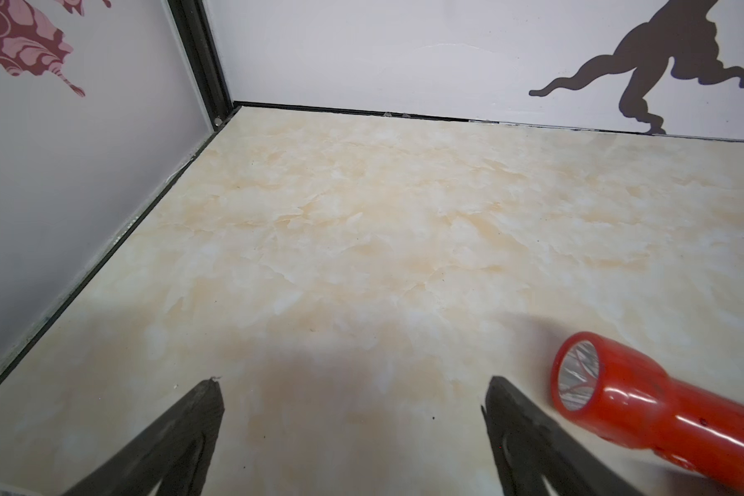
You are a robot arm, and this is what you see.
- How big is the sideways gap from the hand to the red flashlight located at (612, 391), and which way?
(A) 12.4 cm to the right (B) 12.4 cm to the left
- (A) 12.4 cm to the right
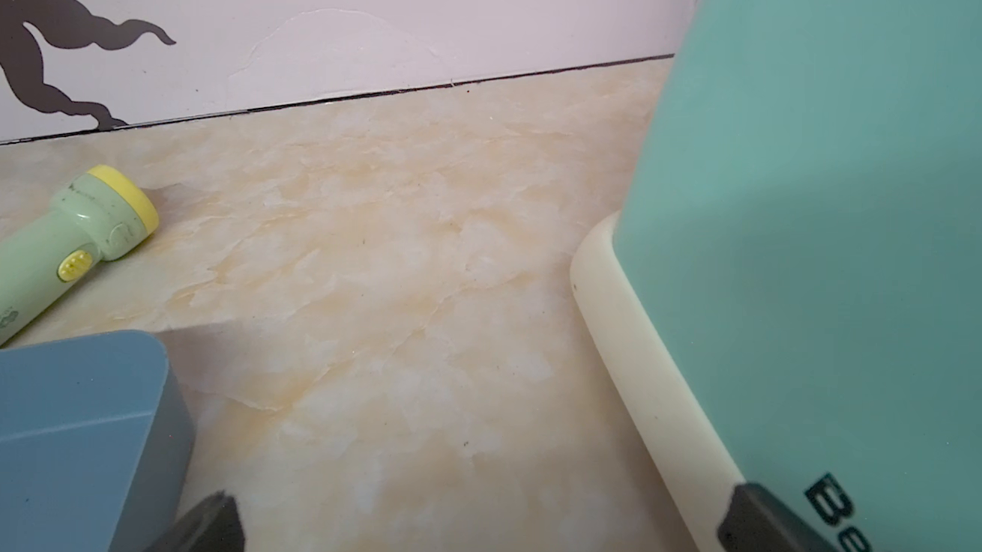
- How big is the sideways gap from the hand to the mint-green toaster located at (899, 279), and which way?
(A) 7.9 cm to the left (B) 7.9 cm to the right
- (B) 7.9 cm to the right
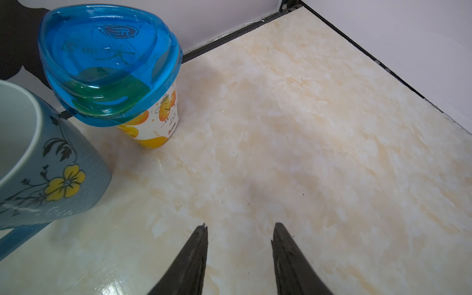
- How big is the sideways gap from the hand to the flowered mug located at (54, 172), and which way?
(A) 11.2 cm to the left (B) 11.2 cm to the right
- (A) 11.2 cm to the left
